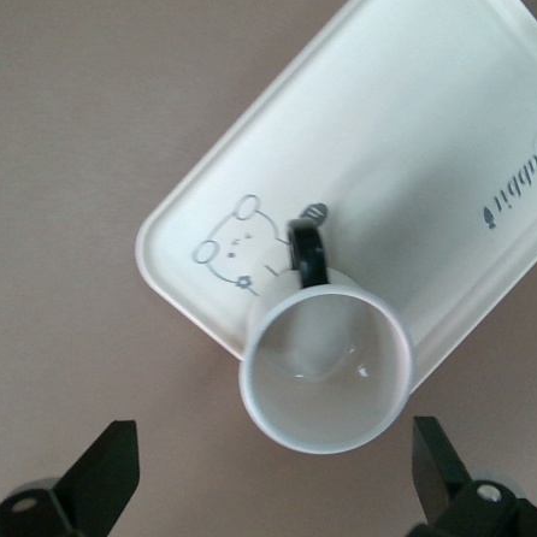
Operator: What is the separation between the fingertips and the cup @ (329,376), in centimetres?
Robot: 17.8 centimetres
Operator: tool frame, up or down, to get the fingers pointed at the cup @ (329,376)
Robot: down
